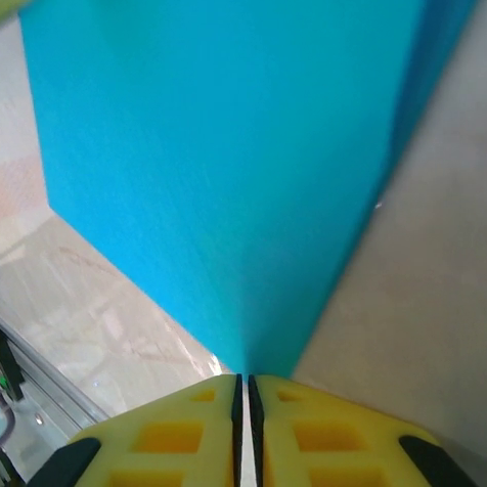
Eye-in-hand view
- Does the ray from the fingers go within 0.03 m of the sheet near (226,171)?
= No.
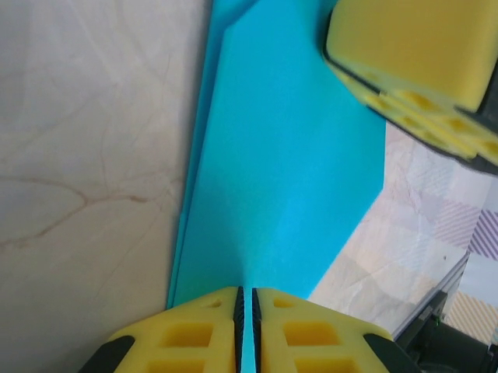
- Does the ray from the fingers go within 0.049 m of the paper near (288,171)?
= Yes.
